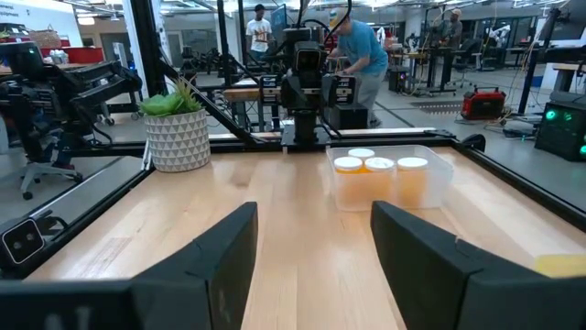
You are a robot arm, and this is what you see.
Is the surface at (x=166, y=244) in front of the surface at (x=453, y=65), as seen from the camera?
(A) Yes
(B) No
(A) Yes
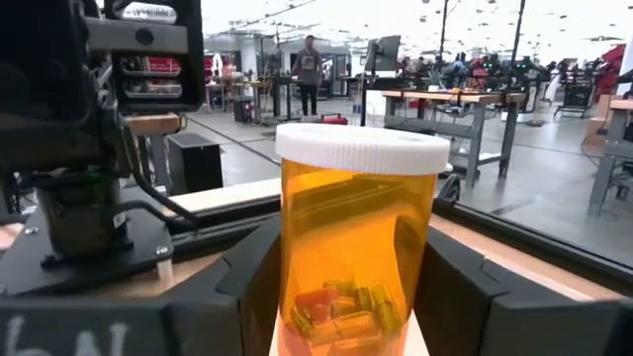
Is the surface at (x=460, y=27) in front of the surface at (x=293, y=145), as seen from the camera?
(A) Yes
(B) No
(B) No
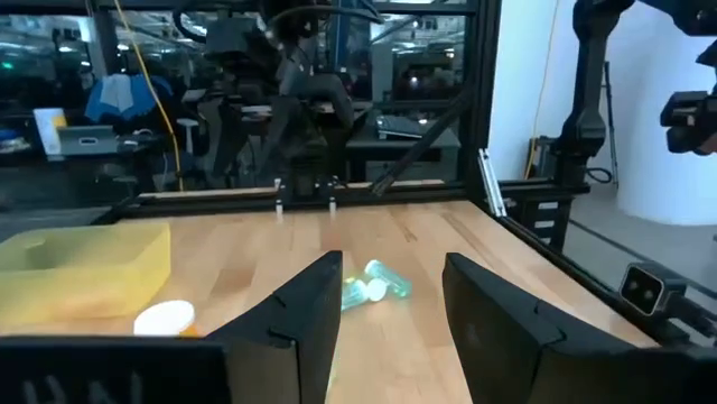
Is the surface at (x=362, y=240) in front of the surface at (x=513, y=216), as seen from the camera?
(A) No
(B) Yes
(B) Yes
